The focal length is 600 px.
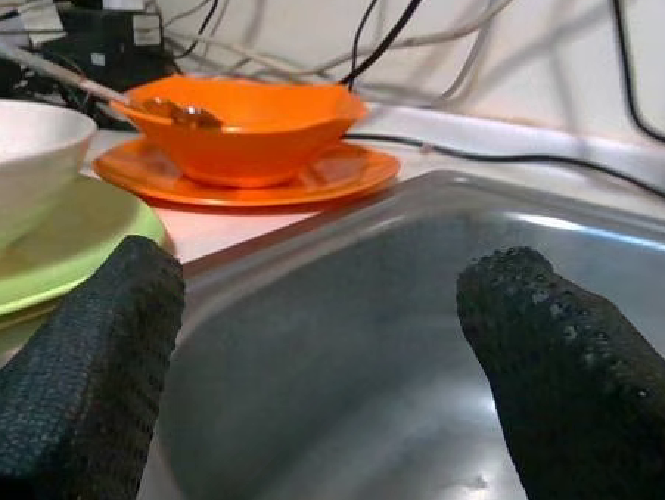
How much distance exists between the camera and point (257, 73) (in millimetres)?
682

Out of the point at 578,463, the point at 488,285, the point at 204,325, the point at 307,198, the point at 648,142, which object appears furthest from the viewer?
the point at 648,142

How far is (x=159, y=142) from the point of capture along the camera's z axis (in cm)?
38.3

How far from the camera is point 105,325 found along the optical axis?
7.0 cm

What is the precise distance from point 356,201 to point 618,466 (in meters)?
0.347

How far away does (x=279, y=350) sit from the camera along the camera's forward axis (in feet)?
1.074

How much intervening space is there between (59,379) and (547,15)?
51.6 cm

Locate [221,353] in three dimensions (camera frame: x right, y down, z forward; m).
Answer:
(-0.053, 0.049, 0.282)

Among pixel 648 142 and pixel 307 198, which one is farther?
pixel 648 142

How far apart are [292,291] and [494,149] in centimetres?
28.3

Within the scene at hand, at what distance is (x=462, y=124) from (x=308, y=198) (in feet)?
0.745

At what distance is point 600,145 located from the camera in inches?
19.29

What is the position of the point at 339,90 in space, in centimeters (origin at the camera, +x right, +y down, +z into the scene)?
(0.6, -13.2, 48.3)

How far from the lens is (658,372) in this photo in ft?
0.226

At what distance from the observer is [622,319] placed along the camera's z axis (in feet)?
0.255

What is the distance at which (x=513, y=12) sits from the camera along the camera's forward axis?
1.649 feet

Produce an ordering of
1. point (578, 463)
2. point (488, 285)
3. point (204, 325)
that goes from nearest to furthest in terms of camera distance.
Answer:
point (578, 463), point (488, 285), point (204, 325)

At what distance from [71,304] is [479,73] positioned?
20.46 inches

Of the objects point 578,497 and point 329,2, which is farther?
point 329,2

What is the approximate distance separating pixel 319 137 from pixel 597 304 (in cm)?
31.8

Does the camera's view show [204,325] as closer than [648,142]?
Yes

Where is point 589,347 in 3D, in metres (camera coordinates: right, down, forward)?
(0.030, 0.012, 0.073)

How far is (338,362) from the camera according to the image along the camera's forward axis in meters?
0.380
